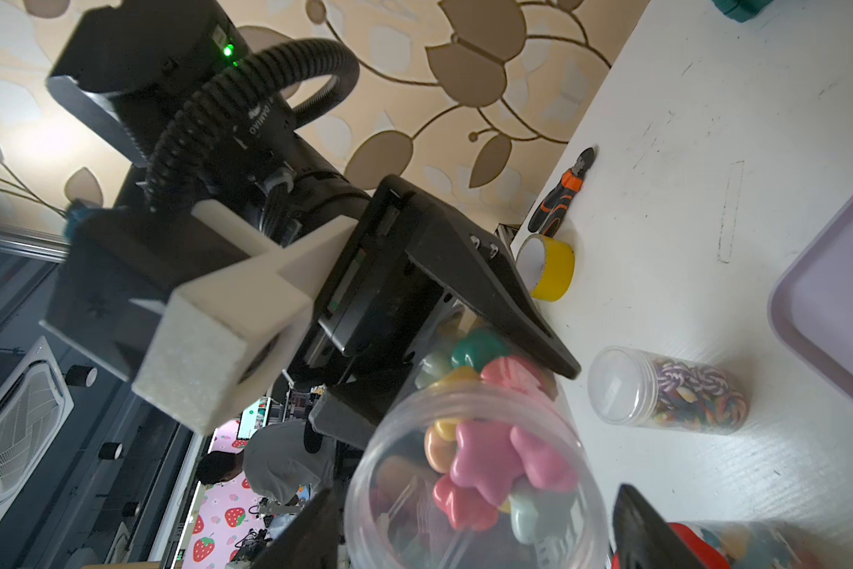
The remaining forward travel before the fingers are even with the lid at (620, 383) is 6.0 in.
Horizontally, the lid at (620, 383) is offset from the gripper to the right.
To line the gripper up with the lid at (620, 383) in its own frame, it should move 4.3 in right and 3.2 in down.
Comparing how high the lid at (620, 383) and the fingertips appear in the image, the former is higher.
